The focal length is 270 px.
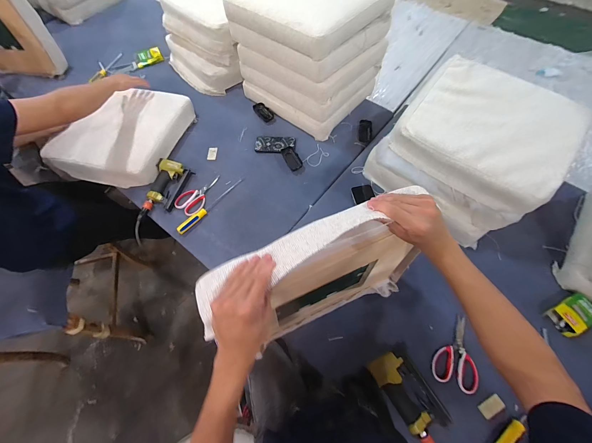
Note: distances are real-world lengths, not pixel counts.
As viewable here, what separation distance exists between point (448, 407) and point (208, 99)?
1.439 meters

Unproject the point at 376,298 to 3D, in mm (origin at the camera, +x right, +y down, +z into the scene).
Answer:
(237, 229, 782)

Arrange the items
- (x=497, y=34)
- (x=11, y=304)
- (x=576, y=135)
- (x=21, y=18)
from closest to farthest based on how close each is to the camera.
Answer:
1. (x=576, y=135)
2. (x=11, y=304)
3. (x=21, y=18)
4. (x=497, y=34)

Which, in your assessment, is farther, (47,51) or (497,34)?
(497,34)

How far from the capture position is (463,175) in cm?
75.1

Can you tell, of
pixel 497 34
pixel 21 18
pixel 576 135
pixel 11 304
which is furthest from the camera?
pixel 497 34

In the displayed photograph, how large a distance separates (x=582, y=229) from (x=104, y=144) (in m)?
1.685

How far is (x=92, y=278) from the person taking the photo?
1.673 metres

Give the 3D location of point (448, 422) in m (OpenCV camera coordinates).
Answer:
(0.372, 0.490, 0.646)

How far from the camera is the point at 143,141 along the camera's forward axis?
3.287ft

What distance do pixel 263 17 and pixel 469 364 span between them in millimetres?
1187

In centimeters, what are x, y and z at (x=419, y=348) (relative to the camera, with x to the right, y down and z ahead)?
(34.0, 34.9, 72.8)

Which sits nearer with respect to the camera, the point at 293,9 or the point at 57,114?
the point at 57,114

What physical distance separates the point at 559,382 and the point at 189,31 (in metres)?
1.613

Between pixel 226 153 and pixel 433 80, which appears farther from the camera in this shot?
pixel 226 153

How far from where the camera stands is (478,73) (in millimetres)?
880

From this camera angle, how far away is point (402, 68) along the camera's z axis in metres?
1.590

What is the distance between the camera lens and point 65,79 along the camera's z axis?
134.5 cm

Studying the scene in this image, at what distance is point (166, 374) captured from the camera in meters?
1.440

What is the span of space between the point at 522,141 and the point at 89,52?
6.824 feet

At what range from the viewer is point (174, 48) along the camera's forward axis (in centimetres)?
138.2

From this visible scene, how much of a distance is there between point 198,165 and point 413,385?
3.335ft

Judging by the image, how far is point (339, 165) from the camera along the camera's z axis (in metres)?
1.058
